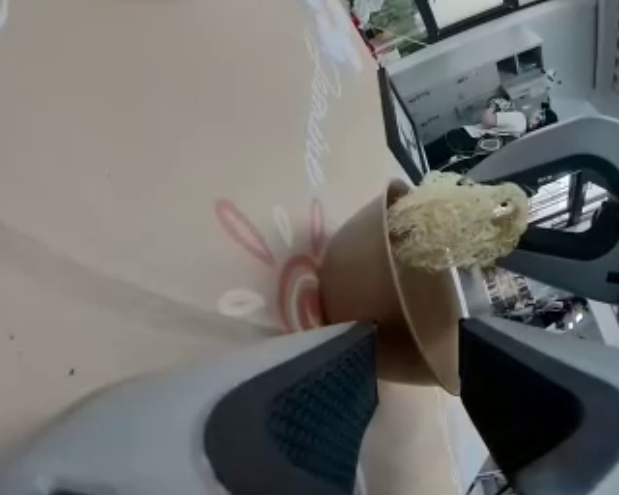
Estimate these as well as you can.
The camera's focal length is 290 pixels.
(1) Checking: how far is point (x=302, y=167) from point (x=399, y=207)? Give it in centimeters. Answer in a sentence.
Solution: The actual distance between point (x=302, y=167) and point (x=399, y=207) is close to 7.1 cm.
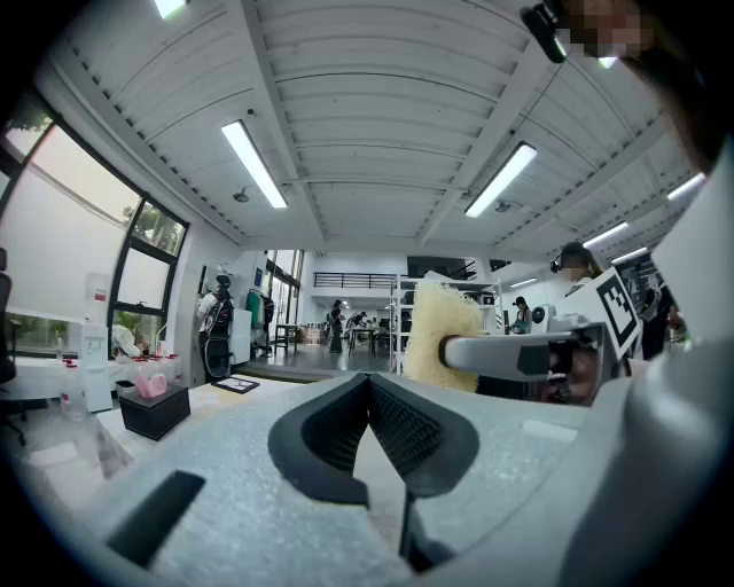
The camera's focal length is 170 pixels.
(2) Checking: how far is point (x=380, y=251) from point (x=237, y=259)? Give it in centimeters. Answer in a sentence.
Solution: The actual distance between point (x=380, y=251) and point (x=237, y=259) is close to 310.7 cm.
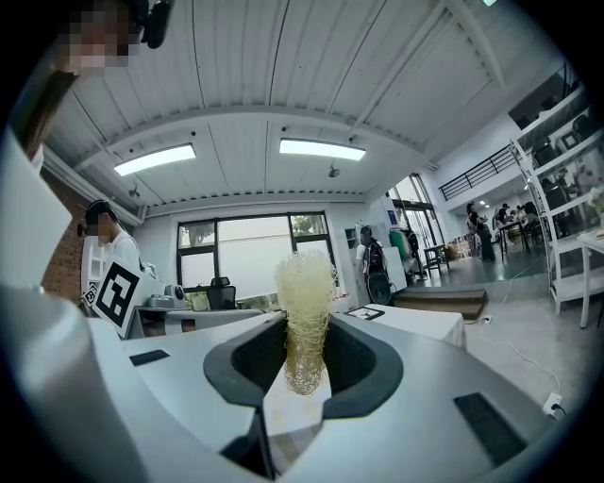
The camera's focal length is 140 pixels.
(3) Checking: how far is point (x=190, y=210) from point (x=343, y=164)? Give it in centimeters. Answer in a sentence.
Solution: The actual distance between point (x=190, y=210) and point (x=343, y=164) is close to 335.3 cm.
